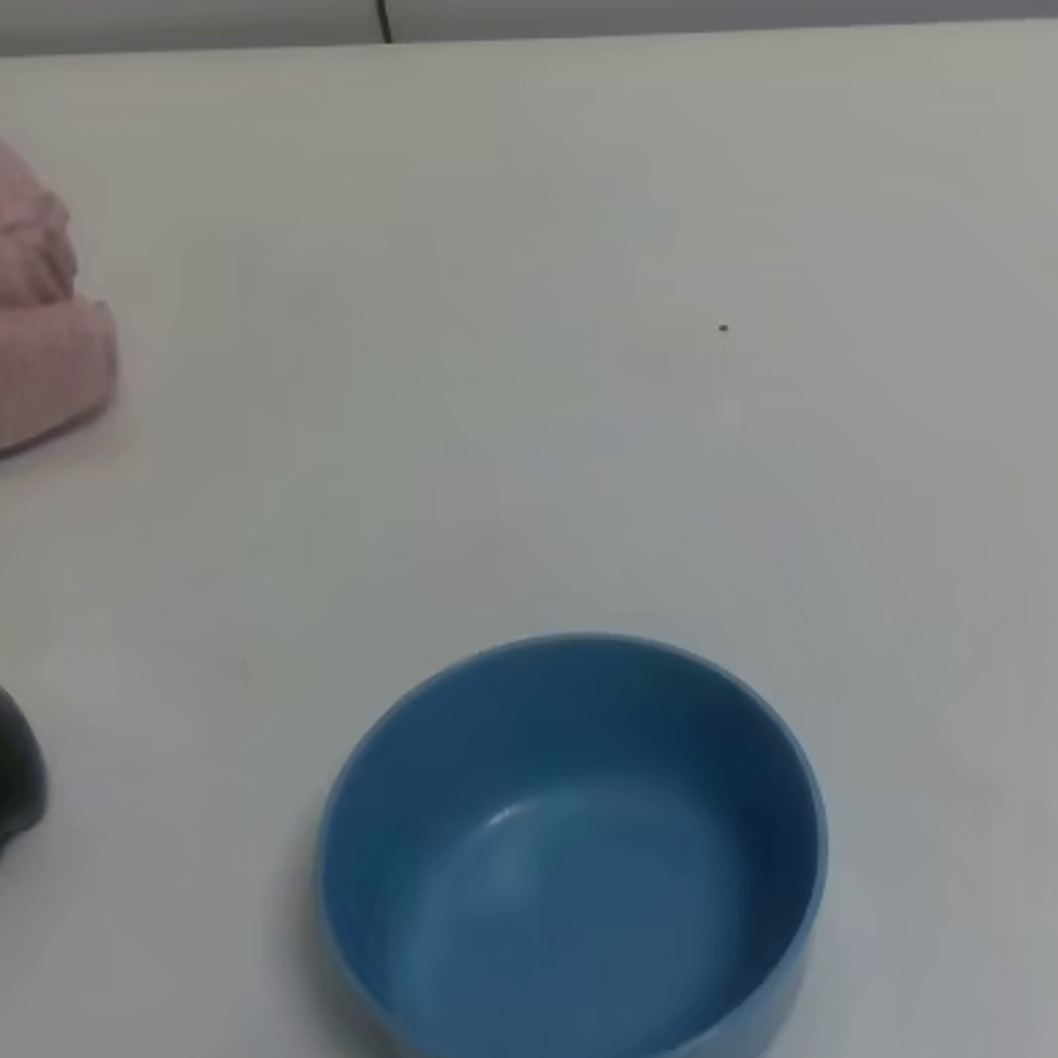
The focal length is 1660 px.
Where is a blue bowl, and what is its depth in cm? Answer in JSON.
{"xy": [572, 873], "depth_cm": 41.0}
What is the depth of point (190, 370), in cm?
54.3
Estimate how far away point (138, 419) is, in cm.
53.0
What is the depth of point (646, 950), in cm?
39.6
